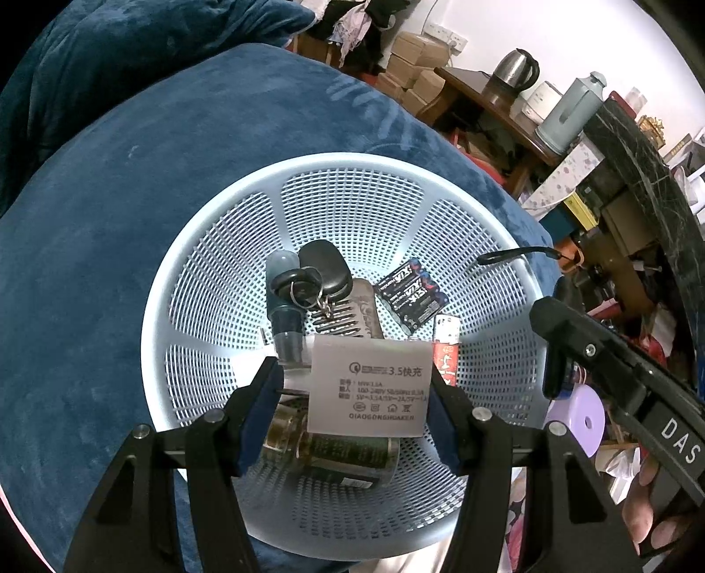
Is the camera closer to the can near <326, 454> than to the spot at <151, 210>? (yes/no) Yes.
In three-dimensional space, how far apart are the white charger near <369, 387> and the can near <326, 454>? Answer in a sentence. Measured point to point, the white charger near <369, 387> and the can near <326, 454> are 3 in apart.
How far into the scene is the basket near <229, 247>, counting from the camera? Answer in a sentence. The estimated depth of the basket near <229, 247> from the camera is 7 in.
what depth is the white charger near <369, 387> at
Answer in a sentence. The white charger near <369, 387> lies at roughly 4 in from the camera.
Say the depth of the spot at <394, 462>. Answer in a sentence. The spot at <394, 462> has a depth from the camera of 6 in.
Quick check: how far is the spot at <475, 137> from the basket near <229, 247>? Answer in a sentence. The estimated distance from the basket near <229, 247> to the spot at <475, 137> is 45 in.
